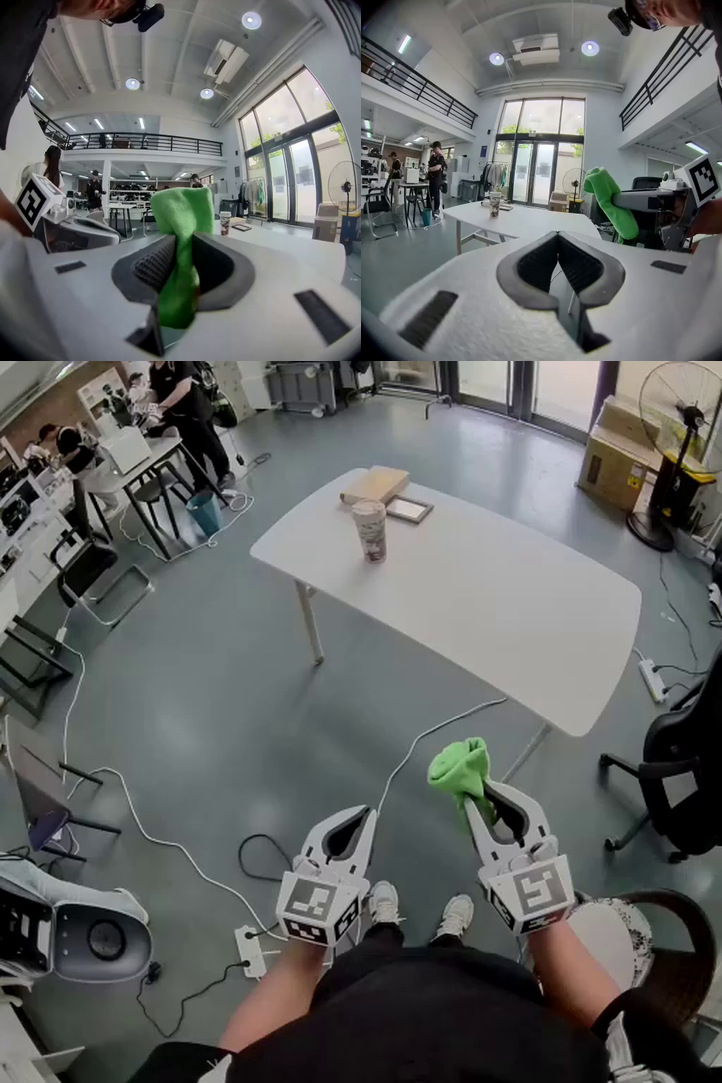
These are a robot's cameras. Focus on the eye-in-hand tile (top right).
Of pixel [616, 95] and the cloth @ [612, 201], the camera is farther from pixel [616, 95].
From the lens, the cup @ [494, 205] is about 0.74m away.
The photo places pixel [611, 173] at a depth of 2.96m.
